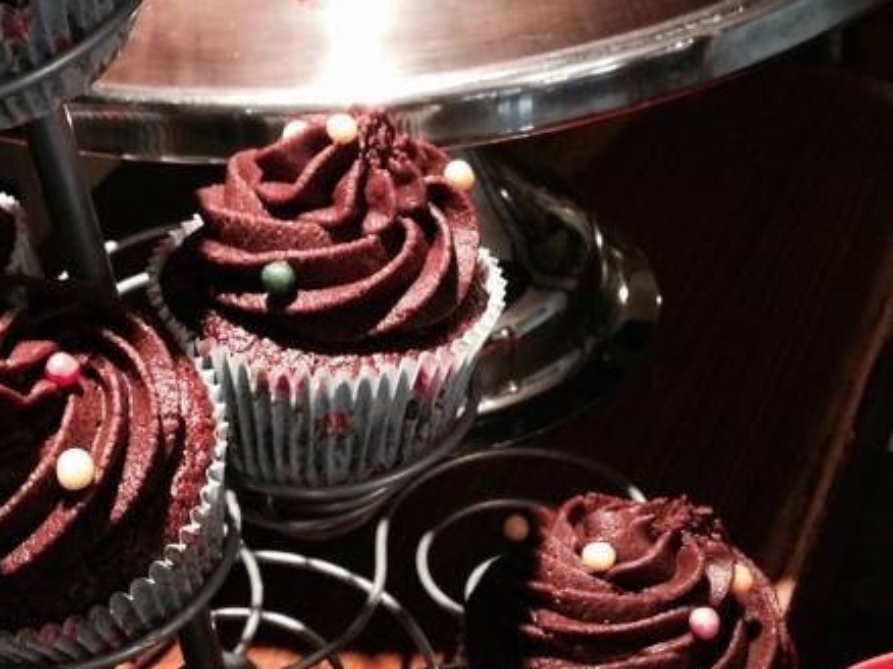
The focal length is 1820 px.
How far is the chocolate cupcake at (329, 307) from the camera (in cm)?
37.6
